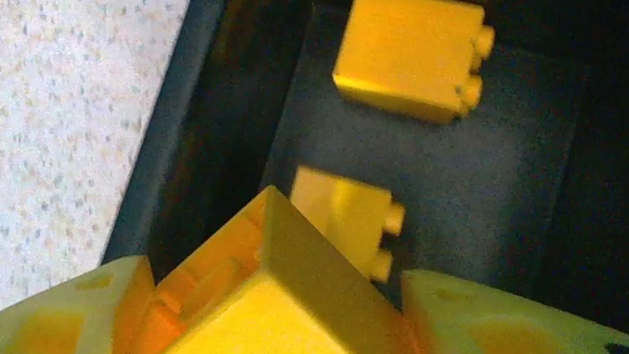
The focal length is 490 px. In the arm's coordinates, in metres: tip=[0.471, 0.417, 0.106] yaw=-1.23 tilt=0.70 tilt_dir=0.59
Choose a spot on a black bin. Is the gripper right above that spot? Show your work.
Black bin: at (541, 198)
Spot straight below the gripper: (284, 292)
Gap right in the picture ≈ 0.070 m
Gap up in the picture ≈ 0.019 m
Picture right, in the arm's axes = (cos(yaw), sin(yaw)) = (cos(-1.23), sin(-1.23)) = (0.334, -0.942)
Picture up, in the arm's axes = (-sin(yaw), cos(yaw)) = (0.942, 0.334)
Move = gap right × picture right + gap up × picture up = 0.070 × (0.334, -0.942) + 0.019 × (0.942, 0.334) = (0.041, -0.060) m
Goal = tip + move = (0.471, 0.417) + (0.041, -0.060) = (0.512, 0.357) m
Length of the move = √(0.041² + (-0.060)²) = 0.073 m
Lined up (within 0.02 m)? 0.073 ≥ 0.02, so no
